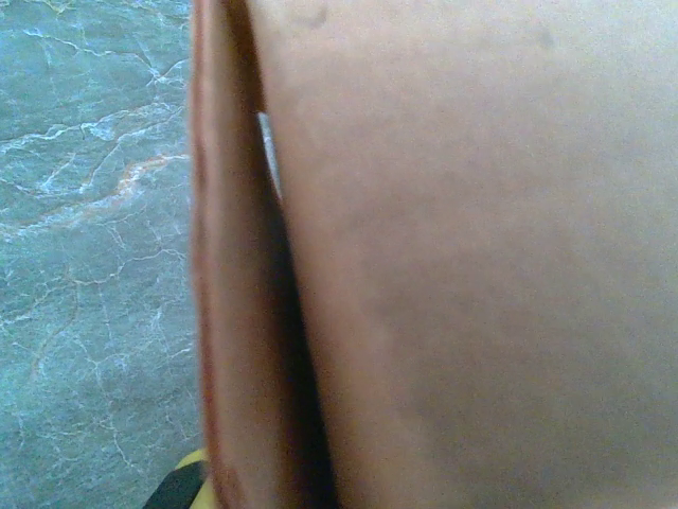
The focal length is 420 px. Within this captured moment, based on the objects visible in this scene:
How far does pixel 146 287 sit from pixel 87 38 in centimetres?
13.1

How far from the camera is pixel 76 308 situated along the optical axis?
165 mm

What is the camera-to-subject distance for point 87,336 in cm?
16.4

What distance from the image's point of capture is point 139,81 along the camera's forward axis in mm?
213

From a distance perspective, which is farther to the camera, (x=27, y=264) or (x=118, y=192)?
(x=118, y=192)

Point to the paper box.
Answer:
(477, 266)

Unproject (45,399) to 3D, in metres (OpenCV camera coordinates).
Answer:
(-0.105, 0.052, 0.150)

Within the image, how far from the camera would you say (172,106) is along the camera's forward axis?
218 millimetres

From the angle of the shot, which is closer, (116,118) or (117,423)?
(117,423)

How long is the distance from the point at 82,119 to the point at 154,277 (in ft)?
0.268

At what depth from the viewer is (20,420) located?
0.145 metres

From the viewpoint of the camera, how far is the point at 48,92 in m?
0.187

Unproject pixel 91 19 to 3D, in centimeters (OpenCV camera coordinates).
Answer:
(-12.3, -12.0, 21.0)

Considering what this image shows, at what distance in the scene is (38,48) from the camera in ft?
0.629

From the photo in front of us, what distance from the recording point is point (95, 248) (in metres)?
0.176

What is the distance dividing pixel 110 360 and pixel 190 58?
0.168 m

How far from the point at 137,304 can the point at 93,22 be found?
0.149 meters
